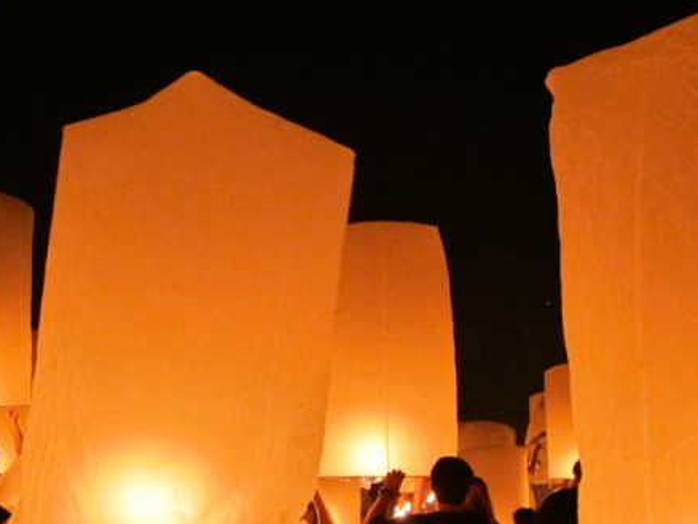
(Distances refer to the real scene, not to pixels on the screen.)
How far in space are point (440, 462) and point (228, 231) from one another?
1672 mm

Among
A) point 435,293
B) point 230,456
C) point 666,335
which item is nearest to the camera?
point 666,335

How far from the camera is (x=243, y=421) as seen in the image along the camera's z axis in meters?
2.83

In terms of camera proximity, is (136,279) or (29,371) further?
(29,371)

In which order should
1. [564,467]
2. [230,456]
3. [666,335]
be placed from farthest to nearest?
[564,467] > [230,456] > [666,335]

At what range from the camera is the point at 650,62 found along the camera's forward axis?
227 centimetres

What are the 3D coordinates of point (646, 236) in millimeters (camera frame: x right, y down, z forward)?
(560, -48, 2186)

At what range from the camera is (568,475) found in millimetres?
8738

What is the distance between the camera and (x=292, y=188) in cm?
307

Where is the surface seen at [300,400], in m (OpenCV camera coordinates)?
(-0.12, 0.35, 2.93)

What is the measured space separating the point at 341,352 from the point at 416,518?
93 cm

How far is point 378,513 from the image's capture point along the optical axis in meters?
4.00

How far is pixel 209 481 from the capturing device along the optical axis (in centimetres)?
278

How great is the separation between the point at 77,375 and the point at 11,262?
2618 millimetres

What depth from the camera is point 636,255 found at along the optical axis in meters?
2.19

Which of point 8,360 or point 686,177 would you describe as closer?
point 686,177

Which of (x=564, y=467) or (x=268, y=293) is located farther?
(x=564, y=467)

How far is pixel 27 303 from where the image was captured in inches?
211

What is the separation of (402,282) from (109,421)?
238 centimetres

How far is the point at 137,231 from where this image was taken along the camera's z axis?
2.95 metres

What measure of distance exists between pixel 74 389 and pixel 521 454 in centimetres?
645

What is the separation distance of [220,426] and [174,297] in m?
0.35

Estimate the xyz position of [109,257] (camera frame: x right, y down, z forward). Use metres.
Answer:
(-0.62, -0.01, 2.94)
